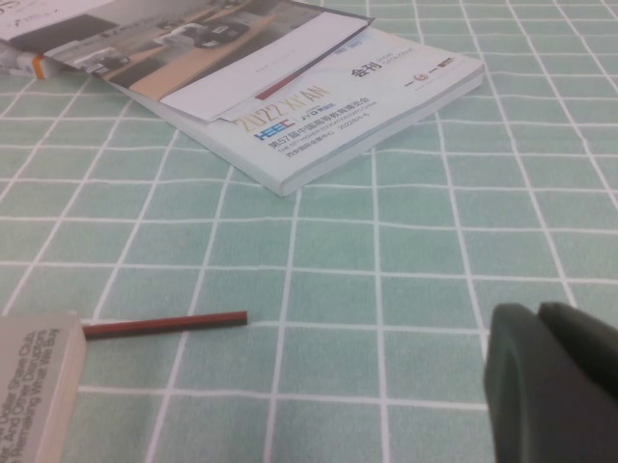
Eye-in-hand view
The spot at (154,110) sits 448 mm from the camera.
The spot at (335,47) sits 500 mm from the camera.
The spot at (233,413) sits 251 mm from the camera.
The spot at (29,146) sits 427 mm from the camera.
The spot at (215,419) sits 250 mm from the camera.
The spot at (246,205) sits 361 mm from the camera.
